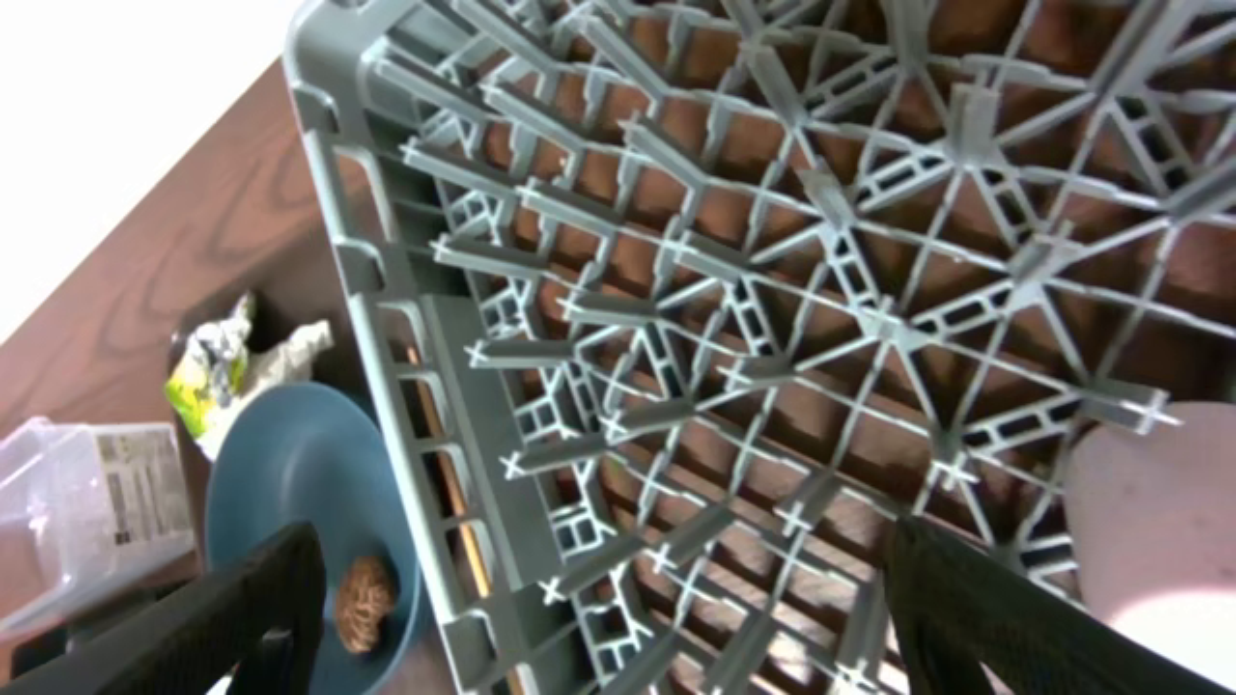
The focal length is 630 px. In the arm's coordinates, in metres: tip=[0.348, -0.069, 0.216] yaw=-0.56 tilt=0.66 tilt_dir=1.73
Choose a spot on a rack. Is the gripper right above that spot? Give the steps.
Rack: at (775, 290)
Going straight down, the gripper lands at: (829, 442)
Offset right in the image ≈ -0.024 m
Offset up in the image ≈ 0.071 m
Image right, in the arm's axes = (cos(yaw), sin(yaw)) = (cos(-0.56), sin(-0.56)) = (0.847, -0.531)
Image up, in the arm's axes = (-sin(yaw), cos(yaw)) = (0.531, 0.847)
Move = offset right * image right + offset up * image up = -0.024 * (0.847, -0.531) + 0.071 * (0.531, 0.847) = (0.017, 0.073) m
New position = tip + move = (0.348, -0.069) + (0.017, 0.073) = (0.365, 0.004) m
Length of the move = sqrt(0.017^2 + 0.073^2) = 0.075 m
Lined up (within 0.02 m)? 0.075 >= 0.02, so no
